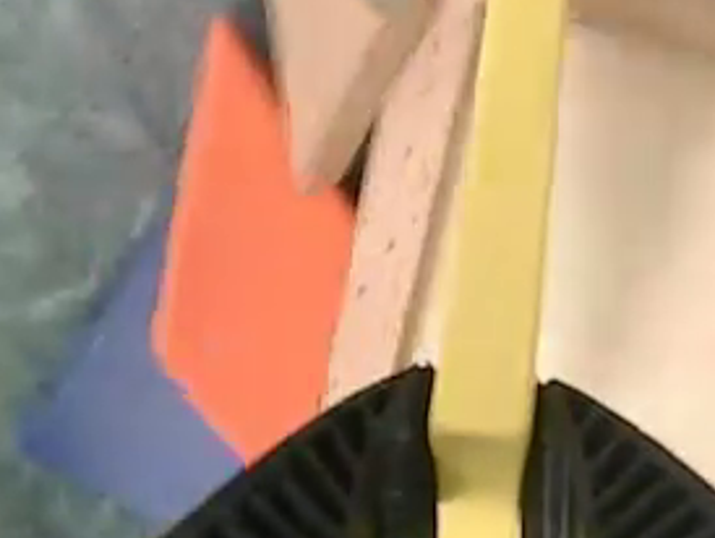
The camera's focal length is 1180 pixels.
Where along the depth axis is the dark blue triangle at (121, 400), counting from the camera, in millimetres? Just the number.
197
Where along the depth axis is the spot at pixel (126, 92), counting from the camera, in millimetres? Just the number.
187
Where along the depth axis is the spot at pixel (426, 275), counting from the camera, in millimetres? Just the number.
184
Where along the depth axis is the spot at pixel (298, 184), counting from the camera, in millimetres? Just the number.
180
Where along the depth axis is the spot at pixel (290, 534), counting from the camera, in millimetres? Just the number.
103
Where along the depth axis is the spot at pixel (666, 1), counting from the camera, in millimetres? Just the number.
157
